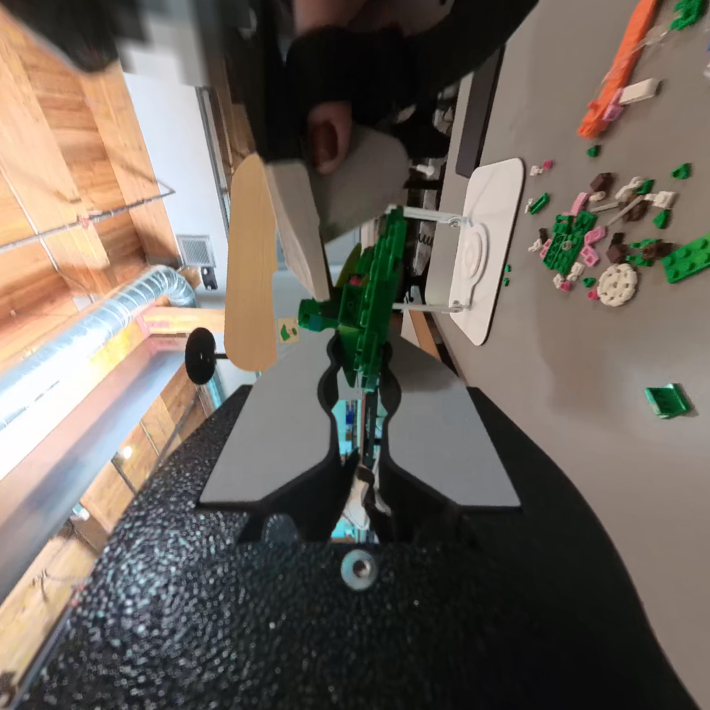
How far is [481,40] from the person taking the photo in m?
0.103

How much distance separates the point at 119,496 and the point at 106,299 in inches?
95.92

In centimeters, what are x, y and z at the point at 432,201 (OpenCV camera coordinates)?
(80.7, -160.3, 319.3)

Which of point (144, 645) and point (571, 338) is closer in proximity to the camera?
point (144, 645)

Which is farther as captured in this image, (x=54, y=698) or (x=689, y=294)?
(x=689, y=294)

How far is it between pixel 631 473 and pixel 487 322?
0.765 feet

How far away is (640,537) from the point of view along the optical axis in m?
0.192

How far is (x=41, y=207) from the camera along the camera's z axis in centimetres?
240.4

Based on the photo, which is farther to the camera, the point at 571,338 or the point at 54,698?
the point at 571,338

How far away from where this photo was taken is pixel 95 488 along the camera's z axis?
3.120 metres

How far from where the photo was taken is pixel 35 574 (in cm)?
253.5

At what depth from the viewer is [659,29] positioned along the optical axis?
183 millimetres

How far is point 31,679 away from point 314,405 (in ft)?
12.003

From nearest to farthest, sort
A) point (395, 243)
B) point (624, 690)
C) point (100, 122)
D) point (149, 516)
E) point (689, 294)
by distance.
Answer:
point (624, 690) → point (149, 516) → point (395, 243) → point (689, 294) → point (100, 122)

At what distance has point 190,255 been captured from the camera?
12.807ft

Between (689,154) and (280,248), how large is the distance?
1.329 feet

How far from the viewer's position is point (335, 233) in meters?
0.131

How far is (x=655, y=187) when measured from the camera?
187mm

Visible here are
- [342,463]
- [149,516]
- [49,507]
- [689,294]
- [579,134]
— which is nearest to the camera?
[149,516]

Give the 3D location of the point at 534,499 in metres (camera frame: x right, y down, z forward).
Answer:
(0.038, 0.030, 0.064)

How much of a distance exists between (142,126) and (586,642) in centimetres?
448.8

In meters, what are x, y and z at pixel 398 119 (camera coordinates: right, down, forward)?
(0.021, -0.113, 0.148)

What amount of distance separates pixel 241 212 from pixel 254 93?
0.421m
